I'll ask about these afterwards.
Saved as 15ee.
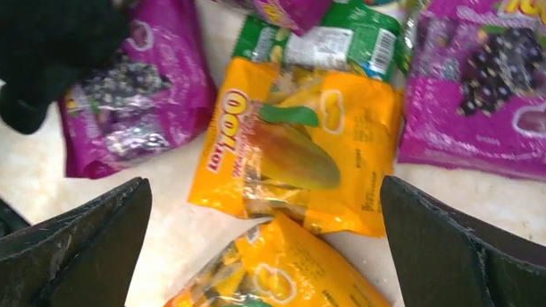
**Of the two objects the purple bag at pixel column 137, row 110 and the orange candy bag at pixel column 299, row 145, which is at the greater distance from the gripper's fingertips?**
purple bag

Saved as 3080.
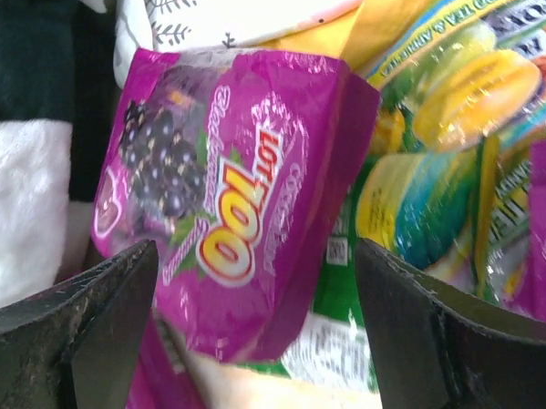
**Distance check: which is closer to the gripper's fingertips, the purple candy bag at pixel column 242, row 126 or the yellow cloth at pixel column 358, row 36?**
purple candy bag

